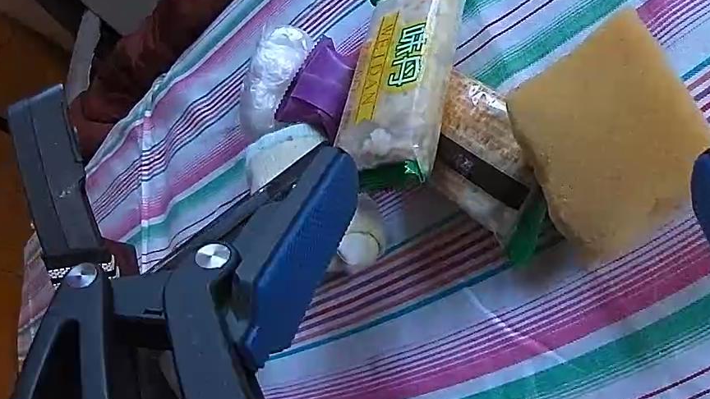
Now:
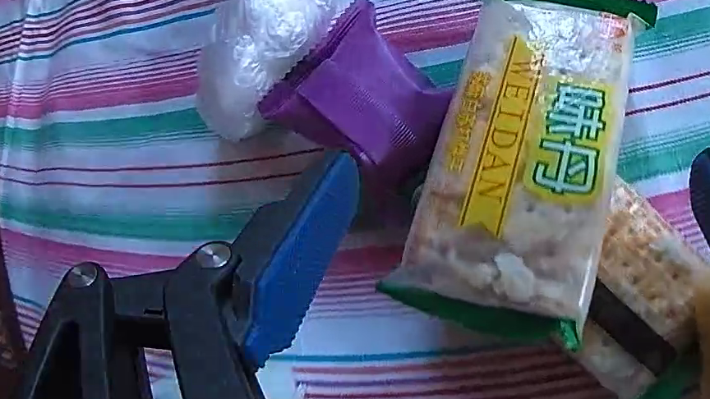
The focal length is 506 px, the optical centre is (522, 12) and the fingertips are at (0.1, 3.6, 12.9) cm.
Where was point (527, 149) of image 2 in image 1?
[385, 70]
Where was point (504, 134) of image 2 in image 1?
[375, 67]
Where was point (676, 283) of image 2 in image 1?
[510, 134]
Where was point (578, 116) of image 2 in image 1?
[411, 41]
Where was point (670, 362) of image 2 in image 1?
[526, 199]
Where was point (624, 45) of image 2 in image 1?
out of view
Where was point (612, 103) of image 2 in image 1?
[432, 28]
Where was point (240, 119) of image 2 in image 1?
[268, 130]
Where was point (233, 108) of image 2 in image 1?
[262, 125]
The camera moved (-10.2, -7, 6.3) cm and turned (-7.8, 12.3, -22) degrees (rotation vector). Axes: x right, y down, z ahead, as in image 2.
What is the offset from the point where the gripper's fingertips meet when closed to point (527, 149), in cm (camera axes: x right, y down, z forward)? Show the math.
In image 1: (385, 70)
Lens distortion: small
Corrected for the turn = (385, 70) rotated by (7.8, -12.3, 22) degrees = (262, -78)
Shift in x = 262 - 527 = -265 px
Pixels from centre = 262 - 522 = -260 px
Depth = (focal length × move right - pixels from centre × move ahead) / shift = (506 × (-10.2) - (-260) × 6.3) / (-265) = (-5161.2 - (-1638)) / (-265) = -3523.2 / (-265) = 13.3 cm
Right of the camera = (x - centre x) × depth / focal length = (527 - 522) × 13.3 / 506 = 0.1 cm
Down from the camera = (y - centre y) × depth / focal length = (149 - 12) × 13.3 / 506 = 3.6 cm
From the fingertips = (right, down, depth) - fingertips = (0.1, 3.6, 13.3) - (0.1, 3.6, 12.9) = (0.0, 0.0, 0.4) cm
Is that point where the fingertips would close? yes
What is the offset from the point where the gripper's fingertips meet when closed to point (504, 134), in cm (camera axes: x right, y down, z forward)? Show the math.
In image 1: (375, 67)
Lens distortion: small
Corrected for the turn = (375, 67) rotated by (7.8, -12.3, 22) degrees = (252, -86)
Shift in x = 252 - 504 = -252 px
Pixels from centre = 252 - 522 = -270 px
Depth = (focal length × move right - pixels from centre × move ahead) / shift = (506 × (-10.2) - (-270) × 6.3) / (-252) = (-5161.2 - (-1701)) / (-252) = -3460.2 / (-252) = 13.7 cm
Right of the camera = (x - centre x) × depth / focal length = (504 - 522) × 13.7 / 506 = -0.5 cm
Down from the camera = (y - centre y) × depth / focal length = (134 - 12) × 13.7 / 506 = 3.3 cm
From the fingertips = (right, down, depth) - fingertips = (-0.5, 3.3, 13.7) - (0.1, 3.6, 12.9) = (-0.6, -0.3, 0.8) cm
Is that point where the fingertips would close? maybe
